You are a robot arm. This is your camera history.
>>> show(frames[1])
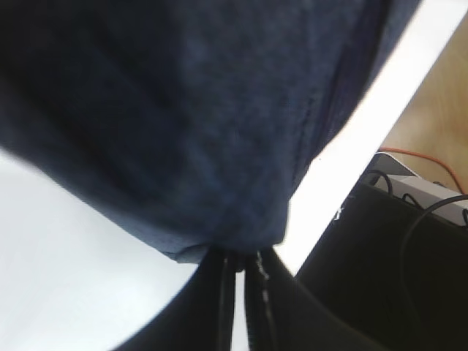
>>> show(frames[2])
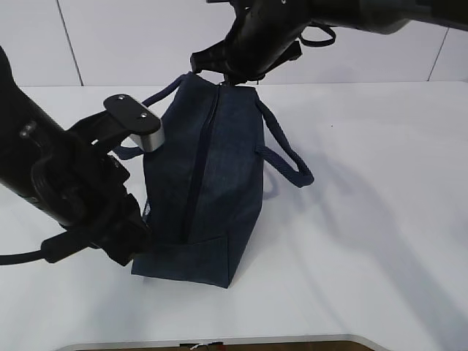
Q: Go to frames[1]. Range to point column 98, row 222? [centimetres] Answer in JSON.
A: {"estimate_cm": 23}
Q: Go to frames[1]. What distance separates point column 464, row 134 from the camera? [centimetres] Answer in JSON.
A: {"estimate_cm": 101}
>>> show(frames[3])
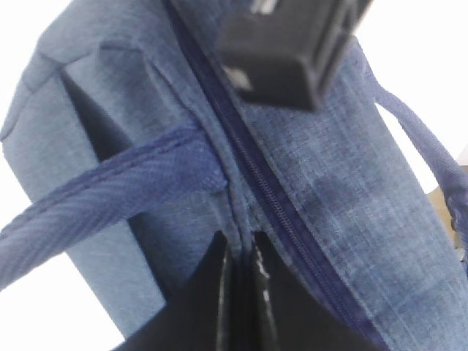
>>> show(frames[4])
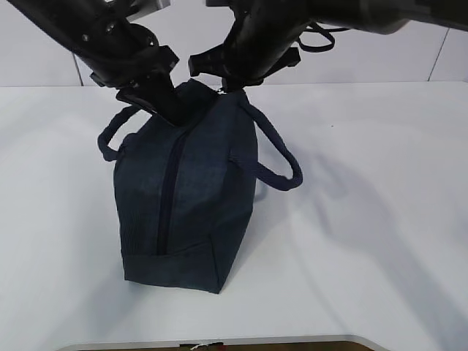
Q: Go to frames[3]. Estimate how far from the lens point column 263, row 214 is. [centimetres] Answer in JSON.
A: {"estimate_cm": 12}
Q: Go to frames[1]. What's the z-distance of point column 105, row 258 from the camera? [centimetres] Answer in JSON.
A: {"estimate_cm": 23}
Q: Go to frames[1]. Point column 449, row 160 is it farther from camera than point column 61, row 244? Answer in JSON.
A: {"estimate": true}
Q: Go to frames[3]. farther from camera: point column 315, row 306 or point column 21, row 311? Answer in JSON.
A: {"estimate": "point column 21, row 311"}
